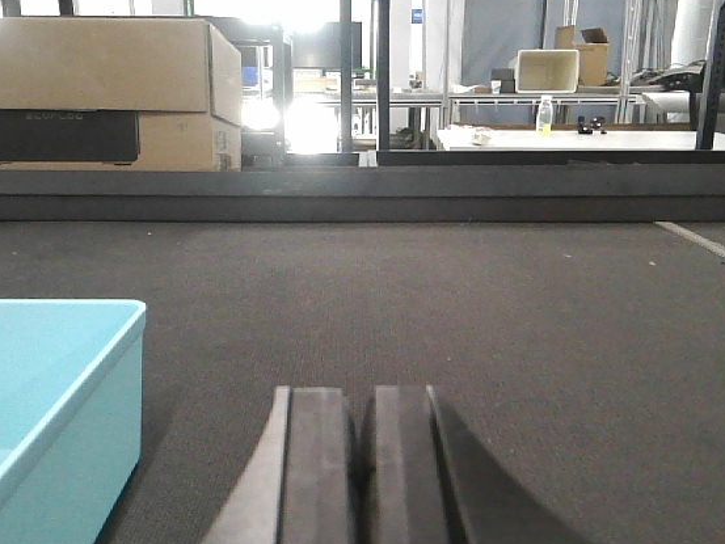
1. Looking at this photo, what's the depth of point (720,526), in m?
0.348
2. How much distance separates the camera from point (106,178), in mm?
986
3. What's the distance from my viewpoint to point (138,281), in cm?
73.7
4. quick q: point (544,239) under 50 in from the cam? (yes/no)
yes
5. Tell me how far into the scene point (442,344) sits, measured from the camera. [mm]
565
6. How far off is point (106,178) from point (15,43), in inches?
8.9
